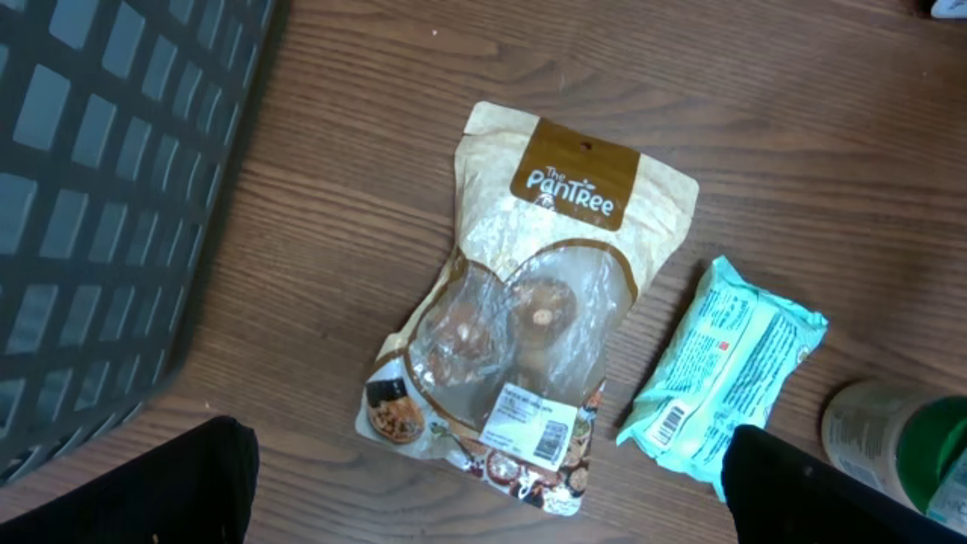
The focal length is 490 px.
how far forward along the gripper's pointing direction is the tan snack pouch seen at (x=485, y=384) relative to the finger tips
approximately 6.1 in

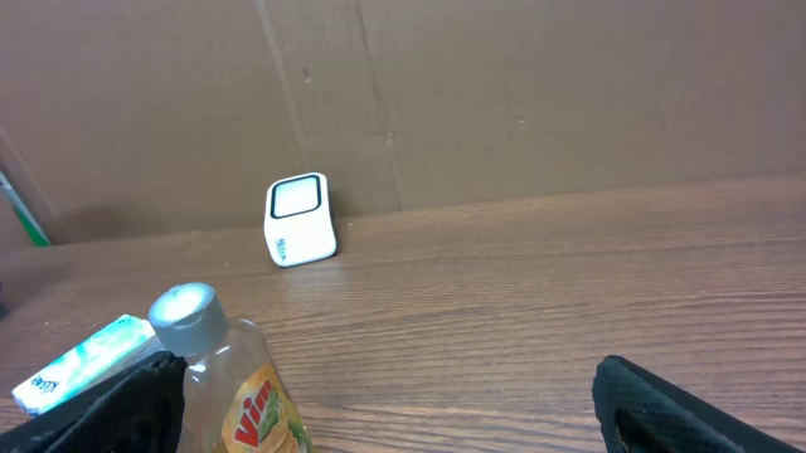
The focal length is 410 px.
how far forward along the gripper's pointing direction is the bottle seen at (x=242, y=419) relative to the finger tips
approximately 3.0 in

